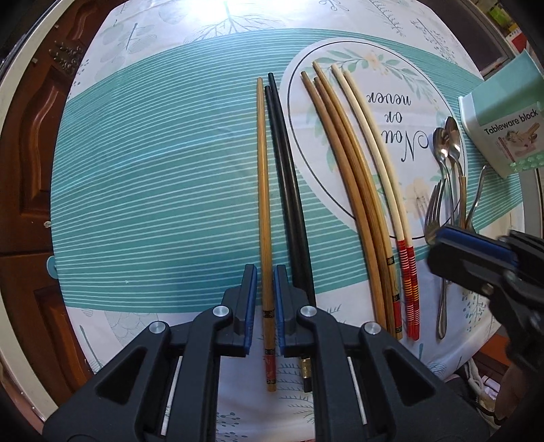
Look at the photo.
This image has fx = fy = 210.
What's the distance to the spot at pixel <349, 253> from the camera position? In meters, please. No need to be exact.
Around 0.12 m.

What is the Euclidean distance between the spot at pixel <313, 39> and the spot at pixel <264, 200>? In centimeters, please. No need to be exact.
I'd say 15 cm.

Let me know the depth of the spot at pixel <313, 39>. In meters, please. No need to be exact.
Its depth is about 0.13 m.

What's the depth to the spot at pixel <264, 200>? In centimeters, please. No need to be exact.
It's roughly 12 cm from the lens.

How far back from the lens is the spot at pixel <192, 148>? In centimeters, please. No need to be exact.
The camera is 12 cm from the spot at pixel <192, 148>.

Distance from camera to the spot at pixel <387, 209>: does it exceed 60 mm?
Yes

